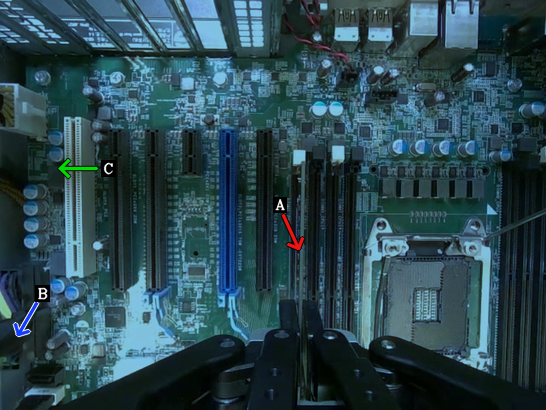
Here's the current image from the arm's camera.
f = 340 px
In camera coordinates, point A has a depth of 194 mm.
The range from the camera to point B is 139 mm.
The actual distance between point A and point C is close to 140 mm.
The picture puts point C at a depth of 185 mm.
